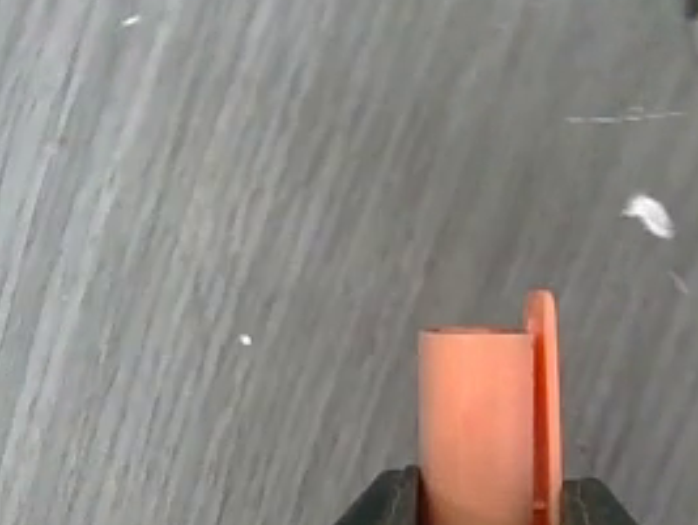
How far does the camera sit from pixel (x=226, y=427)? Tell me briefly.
Looking through the camera, pixel (x=226, y=427) is about 17.8 centimetres away.

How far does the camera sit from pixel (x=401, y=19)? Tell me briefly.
Looking through the camera, pixel (x=401, y=19) is about 17.1 centimetres away.

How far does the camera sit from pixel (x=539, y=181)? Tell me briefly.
Looking through the camera, pixel (x=539, y=181) is about 17.4 centimetres away.

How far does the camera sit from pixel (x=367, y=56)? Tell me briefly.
Looking through the camera, pixel (x=367, y=56) is about 17.1 centimetres away.

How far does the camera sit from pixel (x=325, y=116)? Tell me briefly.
Looking through the camera, pixel (x=325, y=116) is about 17.2 centimetres away.

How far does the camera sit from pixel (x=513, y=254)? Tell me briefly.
Looking through the camera, pixel (x=513, y=254) is about 17.6 centimetres away.

